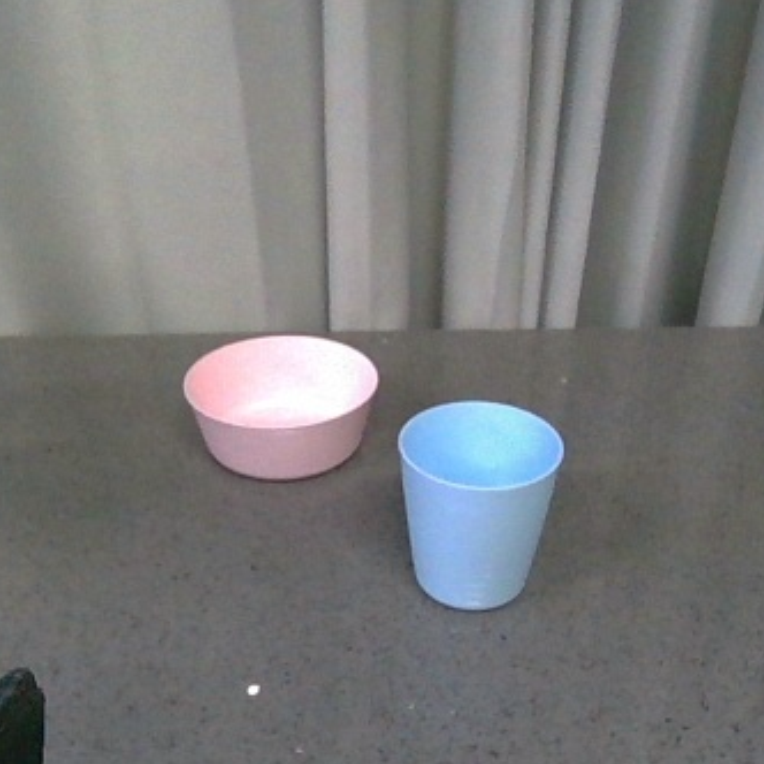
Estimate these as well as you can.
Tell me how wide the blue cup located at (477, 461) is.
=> 0.066 m.
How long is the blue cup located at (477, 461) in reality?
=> 0.104 m.
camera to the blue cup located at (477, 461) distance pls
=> 0.473 m.
